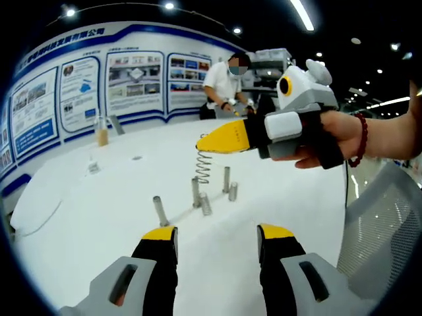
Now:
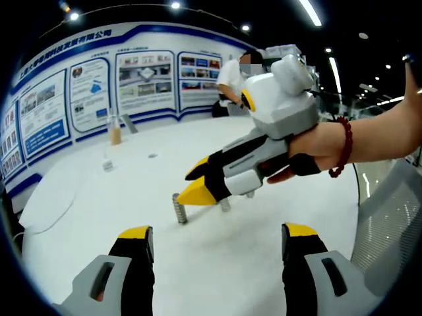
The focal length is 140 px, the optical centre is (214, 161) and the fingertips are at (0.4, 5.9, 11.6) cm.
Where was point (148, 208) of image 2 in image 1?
[131, 211]
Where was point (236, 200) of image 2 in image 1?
[218, 204]
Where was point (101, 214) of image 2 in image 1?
[87, 217]
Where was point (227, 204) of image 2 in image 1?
[209, 208]
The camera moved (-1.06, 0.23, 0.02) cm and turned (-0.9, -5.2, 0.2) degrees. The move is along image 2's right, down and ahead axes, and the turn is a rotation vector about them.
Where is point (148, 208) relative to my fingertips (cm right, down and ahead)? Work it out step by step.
In image 1: (131, 211)
Lens distortion: too large to triangulate
Depth by eye ≈ 23.8 cm
Right of the camera ≈ -12.7 cm
Down from the camera ≈ 9.1 cm
Offset = (right, down, depth) - fingertips = (-12.7, 9.1, 23.8) - (0.4, 5.9, 11.6) = (-13.1, 3.2, 12.2) cm
Between the fingers? no
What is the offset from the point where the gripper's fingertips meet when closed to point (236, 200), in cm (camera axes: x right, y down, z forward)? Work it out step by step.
In image 1: (218, 204)
Lens distortion: small
Corrected for the turn = (218, 204) rotated by (0.9, 5.2, -0.2) degrees = (231, 202)
Disparity in x = 231 - 236 = -5 px, too small to triangulate
Depth by eye ≈ 25.9 cm
Right of the camera ≈ 4.2 cm
Down from the camera ≈ 7.5 cm
Offset = (right, down, depth) - fingertips = (4.2, 7.5, 25.9) - (0.4, 5.9, 11.6) = (3.8, 1.6, 14.3) cm
Between the fingers? no
